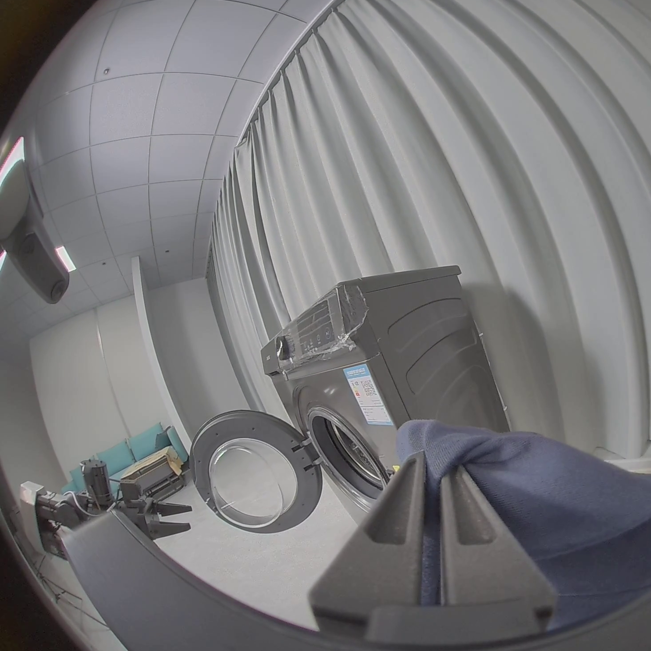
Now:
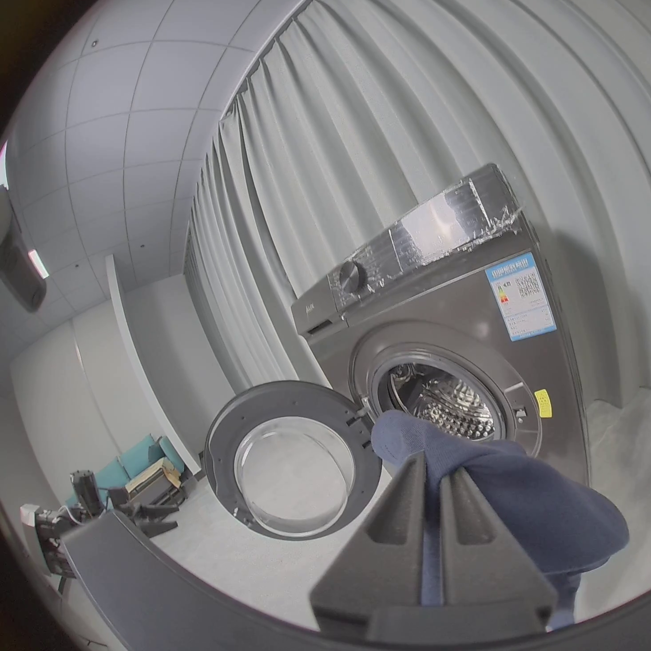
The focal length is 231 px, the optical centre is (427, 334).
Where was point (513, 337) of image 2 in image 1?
[368, 422]
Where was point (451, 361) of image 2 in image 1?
[345, 426]
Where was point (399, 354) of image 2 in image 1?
[317, 409]
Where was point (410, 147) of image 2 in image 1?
[376, 200]
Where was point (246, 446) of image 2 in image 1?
[217, 455]
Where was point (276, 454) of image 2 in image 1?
[238, 463]
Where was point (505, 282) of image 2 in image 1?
[355, 381]
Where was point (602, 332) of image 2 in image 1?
[549, 394]
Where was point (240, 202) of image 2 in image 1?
[248, 228]
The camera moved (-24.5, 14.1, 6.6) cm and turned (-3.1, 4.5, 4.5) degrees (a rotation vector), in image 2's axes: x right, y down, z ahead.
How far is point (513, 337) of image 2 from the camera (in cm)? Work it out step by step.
In image 1: (368, 422)
Lens distortion: small
Corrected for the turn = (368, 422) rotated by (3.1, -4.5, -4.5) degrees = (356, 415)
Shift in x = 356 - 513 = -157 px
Pixels from centre = 356 - 427 = -71 px
Depth = (focal length × move right - pixels from centre × move ahead) / shift = (231 × (-24.5) - (-71) × 6.6) / (-157) = (-5659.5 - (-468.6)) / (-157) = -5190.9 / (-157) = 33.1 cm
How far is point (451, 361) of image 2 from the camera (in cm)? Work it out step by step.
In image 1: (345, 426)
Lens distortion: too large to triangulate
Estimated depth ≈ 40.2 cm
